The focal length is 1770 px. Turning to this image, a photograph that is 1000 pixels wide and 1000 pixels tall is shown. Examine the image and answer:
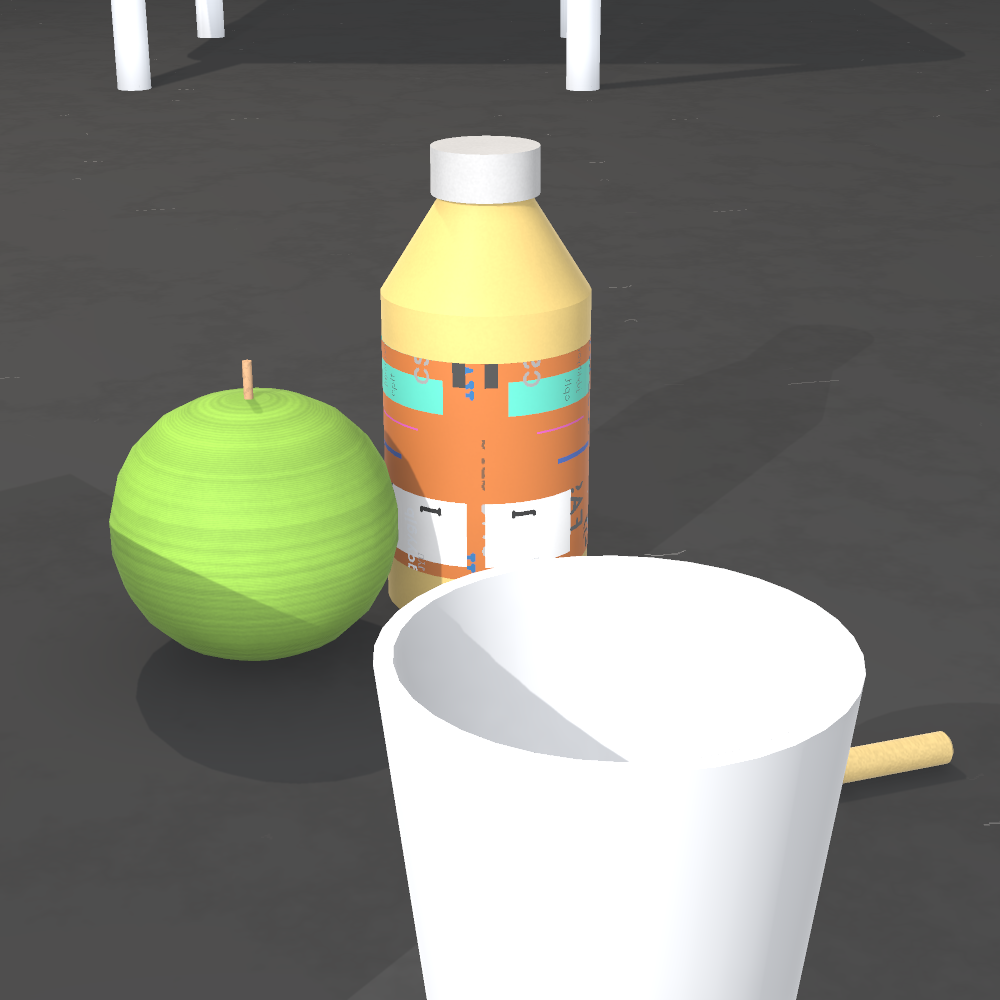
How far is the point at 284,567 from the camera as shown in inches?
17.49

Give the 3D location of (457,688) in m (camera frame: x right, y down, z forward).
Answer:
(-0.007, 0.031, 0.293)

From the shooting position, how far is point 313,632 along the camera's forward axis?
46.0cm

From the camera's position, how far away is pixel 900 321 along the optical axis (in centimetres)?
80.4

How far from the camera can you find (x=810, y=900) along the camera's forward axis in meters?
0.265

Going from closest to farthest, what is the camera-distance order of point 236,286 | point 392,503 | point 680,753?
point 680,753 → point 392,503 → point 236,286

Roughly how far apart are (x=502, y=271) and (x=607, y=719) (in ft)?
0.625

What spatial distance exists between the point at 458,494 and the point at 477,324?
0.160ft

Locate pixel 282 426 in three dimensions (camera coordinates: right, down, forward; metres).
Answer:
(-0.056, -0.019, 0.454)

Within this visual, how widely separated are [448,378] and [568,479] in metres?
0.047

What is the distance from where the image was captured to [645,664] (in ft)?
0.997

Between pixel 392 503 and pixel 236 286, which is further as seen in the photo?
pixel 236 286

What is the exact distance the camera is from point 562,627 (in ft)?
0.992

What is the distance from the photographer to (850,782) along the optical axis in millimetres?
420

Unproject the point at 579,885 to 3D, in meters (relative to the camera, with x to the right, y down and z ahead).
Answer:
(0.011, 0.053, 0.244)

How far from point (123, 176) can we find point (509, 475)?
2.368ft

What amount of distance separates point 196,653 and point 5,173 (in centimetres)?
74.3

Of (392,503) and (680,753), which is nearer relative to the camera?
(680,753)

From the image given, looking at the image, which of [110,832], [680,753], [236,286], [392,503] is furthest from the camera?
[236,286]

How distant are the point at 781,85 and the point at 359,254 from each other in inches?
27.50

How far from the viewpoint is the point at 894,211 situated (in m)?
1.028

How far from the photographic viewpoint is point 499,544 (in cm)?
49.0
